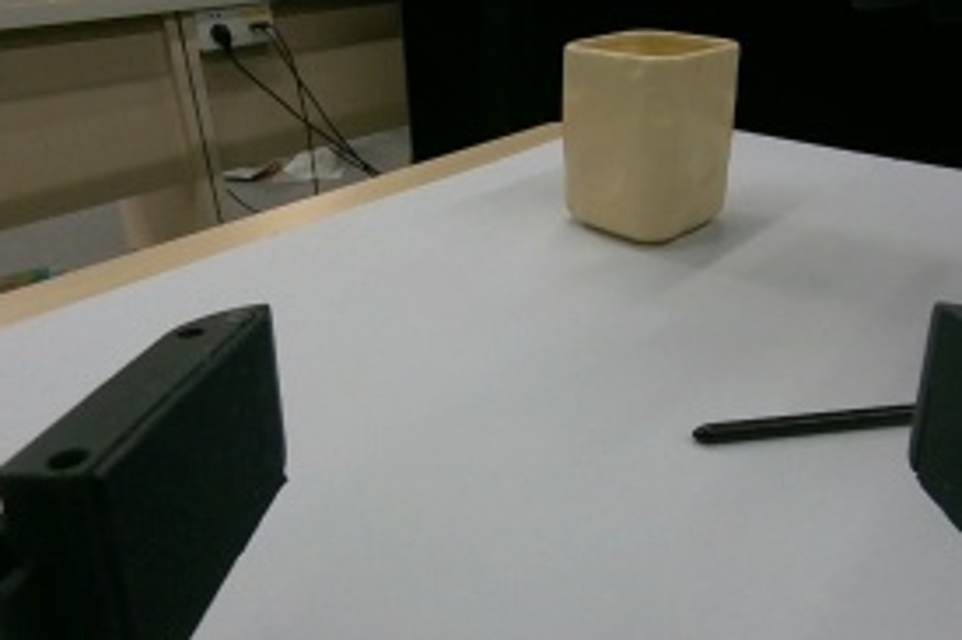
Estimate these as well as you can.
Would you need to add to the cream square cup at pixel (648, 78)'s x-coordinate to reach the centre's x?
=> no
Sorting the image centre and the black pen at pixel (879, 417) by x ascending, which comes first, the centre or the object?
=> the centre
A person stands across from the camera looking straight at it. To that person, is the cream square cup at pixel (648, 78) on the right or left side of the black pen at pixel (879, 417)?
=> right
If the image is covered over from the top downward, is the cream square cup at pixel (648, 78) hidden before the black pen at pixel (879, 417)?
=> yes
